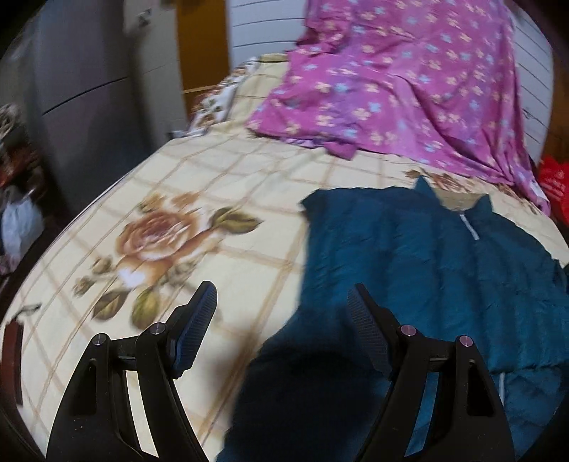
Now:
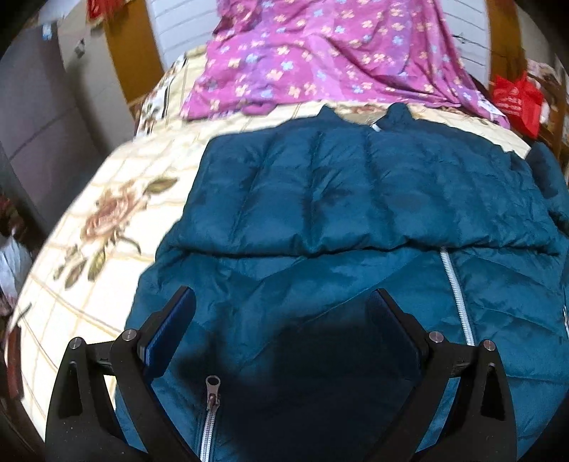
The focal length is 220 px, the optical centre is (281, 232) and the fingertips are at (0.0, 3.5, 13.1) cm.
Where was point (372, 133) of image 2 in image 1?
[475, 240]
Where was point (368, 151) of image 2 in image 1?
[476, 269]
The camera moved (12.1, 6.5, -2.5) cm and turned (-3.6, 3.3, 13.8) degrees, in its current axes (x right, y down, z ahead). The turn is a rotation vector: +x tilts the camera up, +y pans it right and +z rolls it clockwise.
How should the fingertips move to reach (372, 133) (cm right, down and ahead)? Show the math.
Match in image 1: (475, 240)
Lens distortion: too large to triangulate
Depth by eye ≈ 23.7 cm
Right of the camera ≈ 11.3 cm
Down from the camera ≈ -12.4 cm
Offset = (right, down, depth) - fingertips = (11.3, -12.4, 23.7) - (0.0, 3.5, 13.1) = (11.3, -15.9, 10.6) cm
Between the fingers? no
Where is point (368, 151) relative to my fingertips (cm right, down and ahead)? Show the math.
Match in image 1: (476, 269)
Lens distortion: too large to triangulate
Depth by eye ≈ 21.4 cm
Right of the camera ≈ 9.5 cm
Down from the camera ≈ -8.9 cm
Offset = (right, down, depth) - fingertips = (9.5, -8.9, 21.4) - (0.0, 3.5, 13.1) = (9.5, -12.4, 8.3) cm
Between the fingers? no
